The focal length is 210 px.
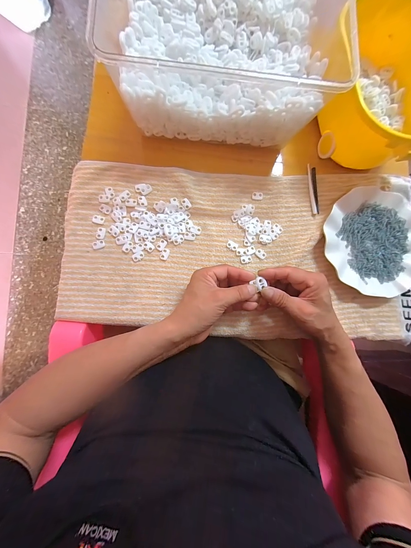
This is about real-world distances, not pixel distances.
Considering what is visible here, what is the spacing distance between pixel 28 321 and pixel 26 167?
0.61 m

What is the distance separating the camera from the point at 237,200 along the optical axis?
1.180 feet

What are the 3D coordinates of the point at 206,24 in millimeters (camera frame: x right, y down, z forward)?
(1, -367, 305)

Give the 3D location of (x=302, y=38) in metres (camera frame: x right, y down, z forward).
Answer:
(0.143, -0.347, 0.305)

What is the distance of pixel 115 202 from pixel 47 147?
83.0 cm

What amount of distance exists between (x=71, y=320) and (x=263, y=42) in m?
0.51

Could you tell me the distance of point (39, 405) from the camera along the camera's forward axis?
9.54 inches

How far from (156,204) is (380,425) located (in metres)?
0.47

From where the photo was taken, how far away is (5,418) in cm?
23.4

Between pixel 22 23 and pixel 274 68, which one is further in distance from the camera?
pixel 22 23

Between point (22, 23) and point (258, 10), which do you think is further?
point (22, 23)

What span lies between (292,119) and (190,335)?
333mm

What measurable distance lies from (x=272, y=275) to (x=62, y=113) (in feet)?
3.76

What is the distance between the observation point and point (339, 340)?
29.1 cm

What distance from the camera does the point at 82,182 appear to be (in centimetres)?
34.1

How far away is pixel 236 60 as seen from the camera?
12.06 inches

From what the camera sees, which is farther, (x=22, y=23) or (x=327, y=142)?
(x=22, y=23)

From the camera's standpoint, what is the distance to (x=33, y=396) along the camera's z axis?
0.799 ft

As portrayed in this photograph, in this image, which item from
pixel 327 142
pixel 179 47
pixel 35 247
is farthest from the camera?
pixel 35 247

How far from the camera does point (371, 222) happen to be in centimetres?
36.8

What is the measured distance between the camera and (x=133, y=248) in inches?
13.13

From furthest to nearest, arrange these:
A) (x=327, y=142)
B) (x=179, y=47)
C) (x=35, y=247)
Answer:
(x=35, y=247) > (x=327, y=142) > (x=179, y=47)

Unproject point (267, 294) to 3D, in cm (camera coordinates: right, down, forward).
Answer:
(8.8, 2.9, 29.3)
